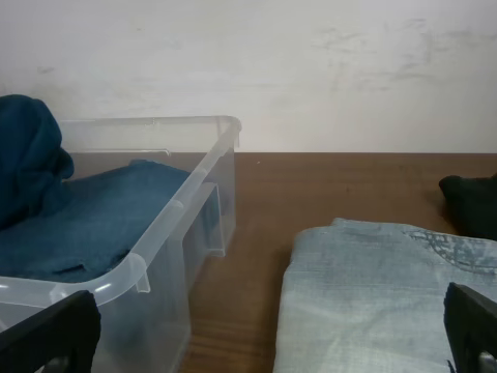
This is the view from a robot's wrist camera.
**Question:** Left of the end effector or right of it, where's the teal garment seen at (x=2, y=166)?
**Answer:** left

**Question:** what depth is the teal garment seen at (x=2, y=166) at
**Answer:** 0.340 meters

**Question:** Can you see if the grey jeans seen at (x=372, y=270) is left of the fingertips?
**Answer:** no

**Question:** How far is it, along the gripper's heading, from the fingertips to the grey jeans?
**Answer:** 0.149 meters

